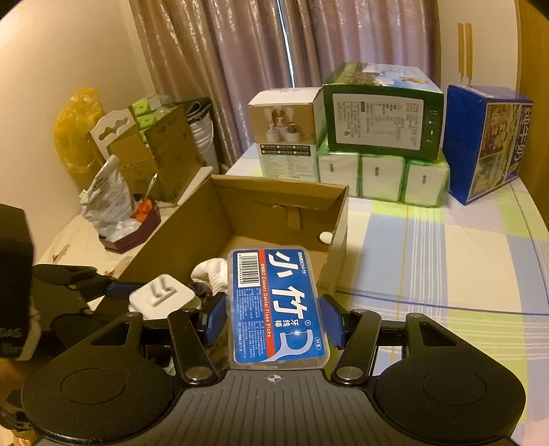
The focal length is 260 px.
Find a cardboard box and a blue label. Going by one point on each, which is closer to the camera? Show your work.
Cardboard box: at (287, 118), depth ≈ 45.6 cm
Blue label: at (275, 316), depth ≈ 12.5 cm
Compare the depths: 12.5 < 45.6
Answer: blue label
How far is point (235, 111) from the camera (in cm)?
150.5
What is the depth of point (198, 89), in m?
1.486
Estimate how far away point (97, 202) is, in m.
0.914
